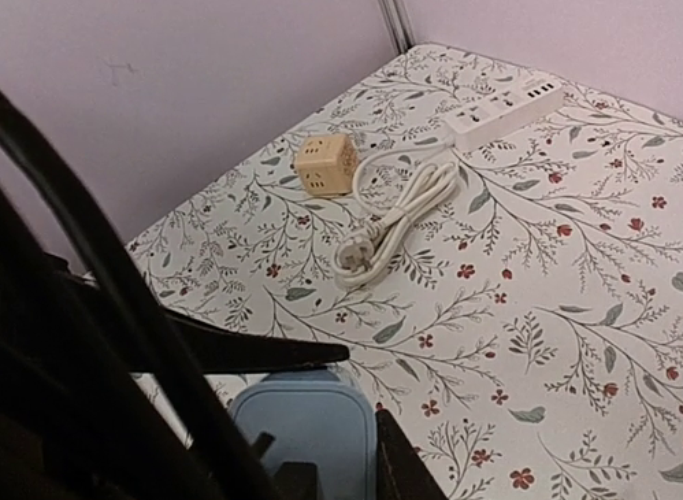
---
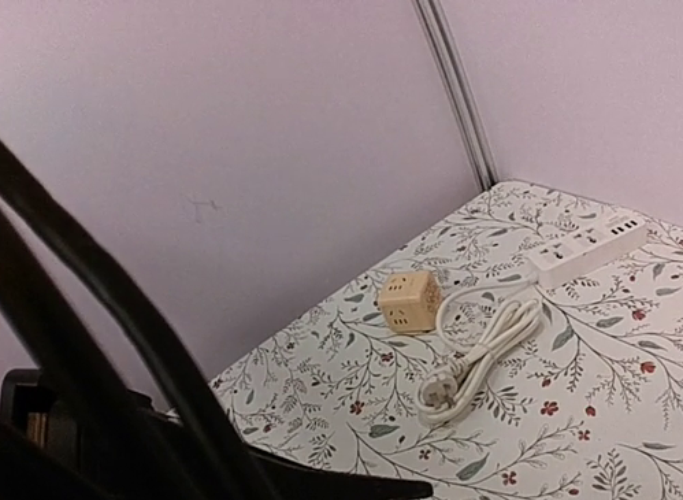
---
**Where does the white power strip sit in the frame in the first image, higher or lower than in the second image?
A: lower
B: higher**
B

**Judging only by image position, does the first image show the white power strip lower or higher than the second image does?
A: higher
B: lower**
A

